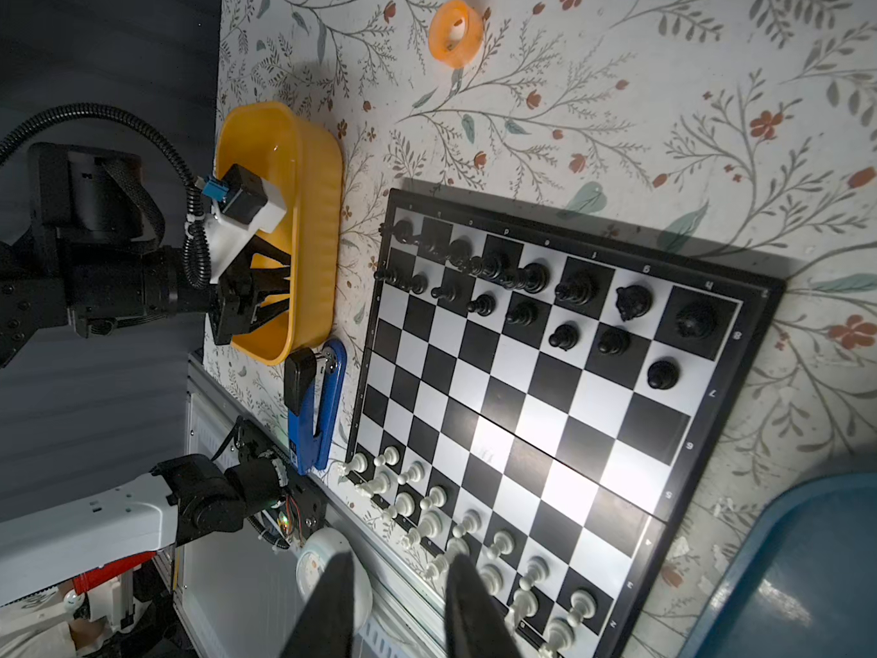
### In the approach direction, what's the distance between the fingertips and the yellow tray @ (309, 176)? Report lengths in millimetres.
363 mm

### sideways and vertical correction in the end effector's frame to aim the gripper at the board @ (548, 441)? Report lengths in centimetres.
10.6 cm right, 11.4 cm down

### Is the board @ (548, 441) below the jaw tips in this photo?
no

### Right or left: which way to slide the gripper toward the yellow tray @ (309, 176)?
left

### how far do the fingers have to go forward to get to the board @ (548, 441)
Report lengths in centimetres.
17.6 cm

